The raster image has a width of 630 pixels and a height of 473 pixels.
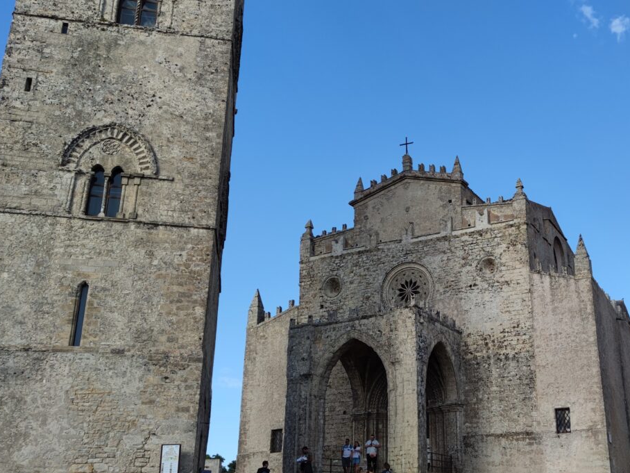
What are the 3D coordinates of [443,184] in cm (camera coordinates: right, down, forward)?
(464, -188, 2713)

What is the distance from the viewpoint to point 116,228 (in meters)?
15.3

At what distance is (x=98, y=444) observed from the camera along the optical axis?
1359 centimetres

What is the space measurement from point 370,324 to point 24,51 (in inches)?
481

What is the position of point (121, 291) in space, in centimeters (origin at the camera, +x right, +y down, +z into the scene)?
(-379, 108, 1477)

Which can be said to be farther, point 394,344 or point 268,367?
point 268,367

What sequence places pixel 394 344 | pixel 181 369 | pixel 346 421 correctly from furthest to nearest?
pixel 346 421
pixel 394 344
pixel 181 369

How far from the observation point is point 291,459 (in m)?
22.7

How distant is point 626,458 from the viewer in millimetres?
23028

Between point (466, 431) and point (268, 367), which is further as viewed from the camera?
point (268, 367)

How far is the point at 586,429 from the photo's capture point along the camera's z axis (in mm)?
21685

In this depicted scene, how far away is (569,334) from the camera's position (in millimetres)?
22967

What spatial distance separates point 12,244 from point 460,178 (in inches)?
654

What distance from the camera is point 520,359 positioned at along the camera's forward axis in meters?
23.5

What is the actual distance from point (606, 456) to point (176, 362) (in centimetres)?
1325

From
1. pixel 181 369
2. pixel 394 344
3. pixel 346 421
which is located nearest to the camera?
pixel 181 369

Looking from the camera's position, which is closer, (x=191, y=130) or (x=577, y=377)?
(x=191, y=130)

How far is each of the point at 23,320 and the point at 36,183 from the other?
2.89m

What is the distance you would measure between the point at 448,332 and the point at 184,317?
11634mm

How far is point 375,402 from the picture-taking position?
25.2 m

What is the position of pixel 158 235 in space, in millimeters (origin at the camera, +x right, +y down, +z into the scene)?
(-3181, -14, 15297)

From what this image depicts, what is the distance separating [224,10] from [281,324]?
13.7m

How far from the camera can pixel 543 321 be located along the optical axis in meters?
23.6
